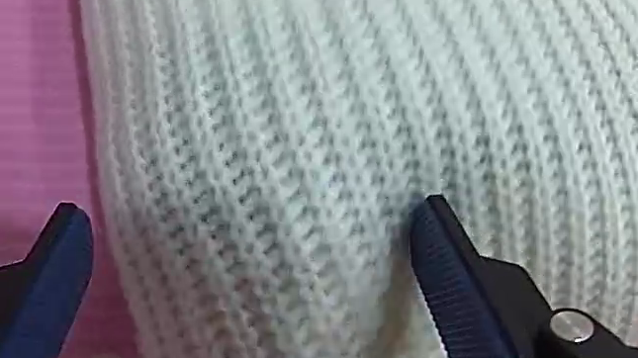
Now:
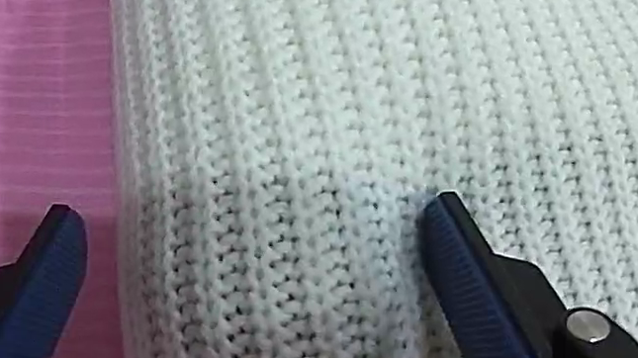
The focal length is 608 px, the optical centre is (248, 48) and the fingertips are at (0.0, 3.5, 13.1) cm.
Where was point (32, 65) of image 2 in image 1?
[27, 13]
